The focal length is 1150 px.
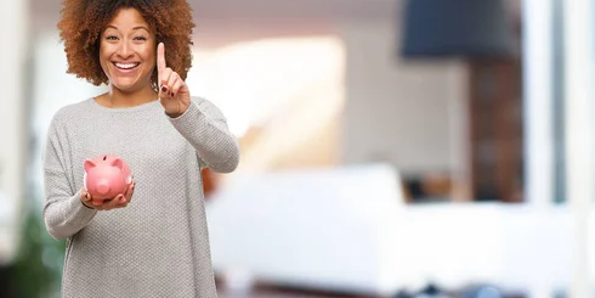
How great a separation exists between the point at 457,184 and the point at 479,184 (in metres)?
0.29

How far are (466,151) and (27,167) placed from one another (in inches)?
257

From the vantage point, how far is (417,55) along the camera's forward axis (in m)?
4.04

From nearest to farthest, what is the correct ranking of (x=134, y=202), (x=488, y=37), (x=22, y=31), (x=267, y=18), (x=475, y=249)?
(x=134, y=202)
(x=488, y=37)
(x=475, y=249)
(x=22, y=31)
(x=267, y=18)

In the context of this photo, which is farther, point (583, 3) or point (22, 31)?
point (22, 31)

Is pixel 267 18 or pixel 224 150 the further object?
pixel 267 18

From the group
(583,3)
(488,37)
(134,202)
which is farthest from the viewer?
(488,37)

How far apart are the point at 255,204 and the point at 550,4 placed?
5231 millimetres

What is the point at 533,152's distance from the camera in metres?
4.06

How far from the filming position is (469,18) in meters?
3.77

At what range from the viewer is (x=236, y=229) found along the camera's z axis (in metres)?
9.20

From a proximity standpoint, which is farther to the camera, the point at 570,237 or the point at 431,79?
the point at 431,79

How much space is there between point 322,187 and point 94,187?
796cm

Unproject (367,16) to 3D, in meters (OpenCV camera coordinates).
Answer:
(0.85, -1.60, 13.88)

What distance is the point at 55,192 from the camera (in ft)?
1.00

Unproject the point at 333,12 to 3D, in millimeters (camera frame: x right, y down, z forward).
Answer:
(419, -1591, 13397)

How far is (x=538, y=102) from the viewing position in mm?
3991

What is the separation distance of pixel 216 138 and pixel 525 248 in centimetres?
695

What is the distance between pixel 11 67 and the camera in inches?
360

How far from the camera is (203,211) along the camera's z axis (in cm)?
31

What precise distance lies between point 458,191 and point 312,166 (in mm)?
1974

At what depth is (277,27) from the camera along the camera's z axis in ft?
45.3

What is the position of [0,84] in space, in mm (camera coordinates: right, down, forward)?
(-2375, -515, 9167)
